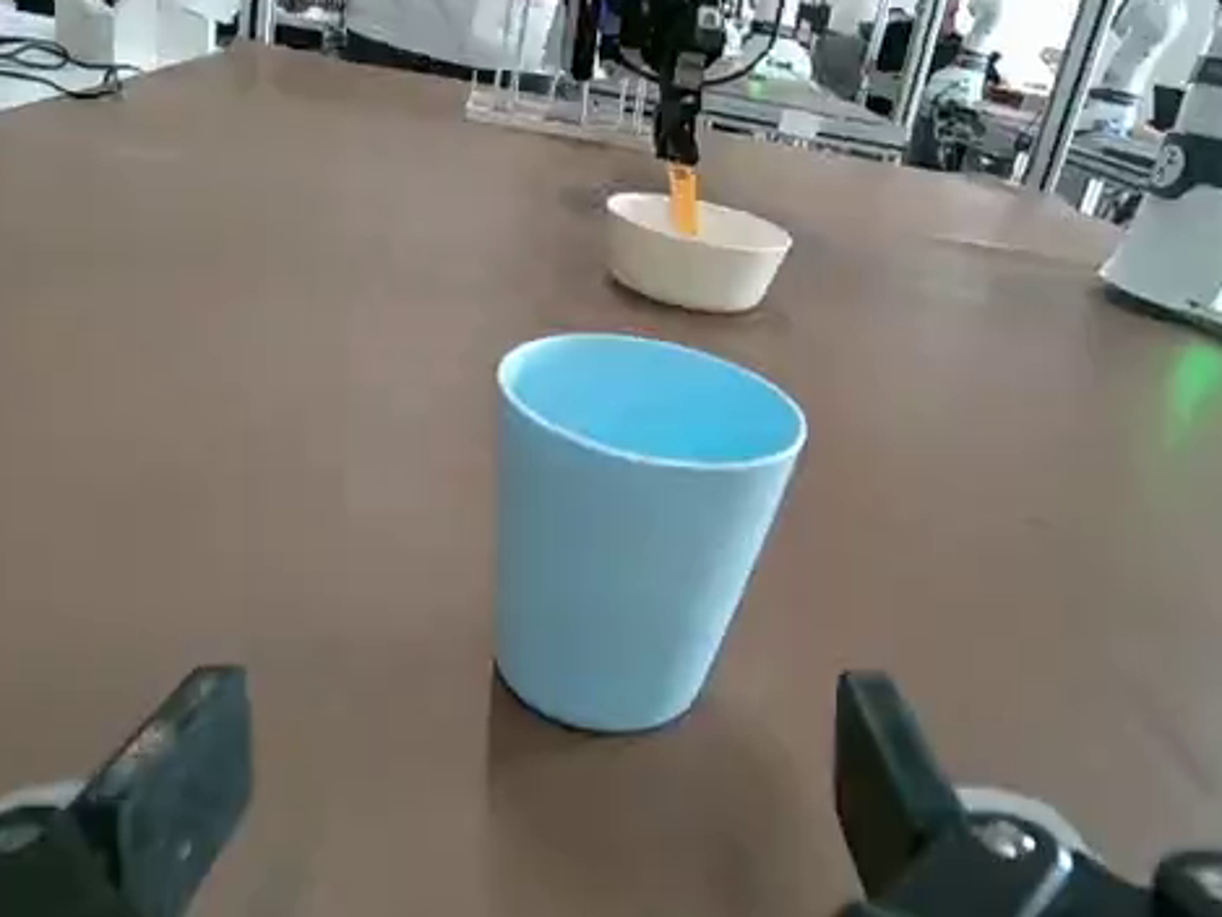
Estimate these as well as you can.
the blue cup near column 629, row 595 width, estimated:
6.5 cm
